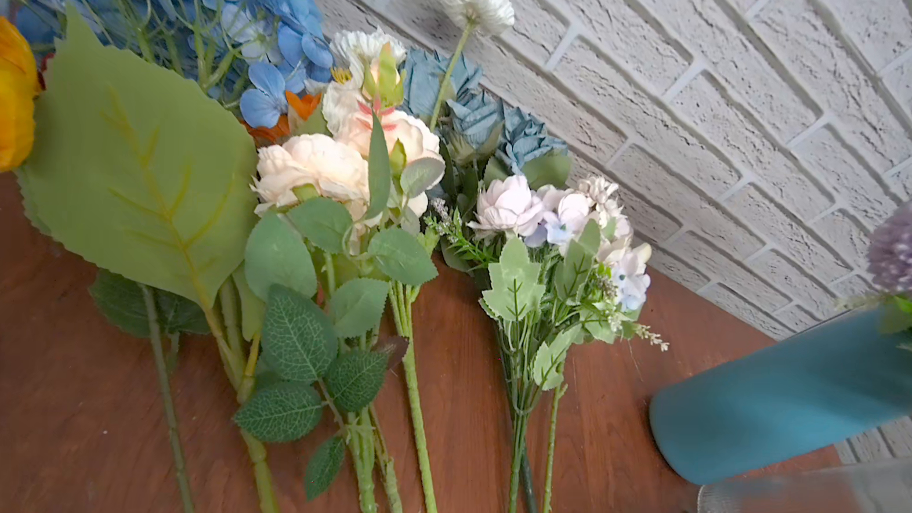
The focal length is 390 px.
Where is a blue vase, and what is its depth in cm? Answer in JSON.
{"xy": [832, 382], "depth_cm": 30.3}
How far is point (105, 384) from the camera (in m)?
0.200
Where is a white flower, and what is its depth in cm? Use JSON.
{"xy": [476, 3], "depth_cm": 30.3}
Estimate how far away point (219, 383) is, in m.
0.227
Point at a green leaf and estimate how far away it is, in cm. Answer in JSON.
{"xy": [136, 172], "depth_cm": 19.5}
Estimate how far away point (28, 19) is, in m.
0.187
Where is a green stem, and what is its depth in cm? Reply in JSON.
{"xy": [147, 293], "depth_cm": 20.4}
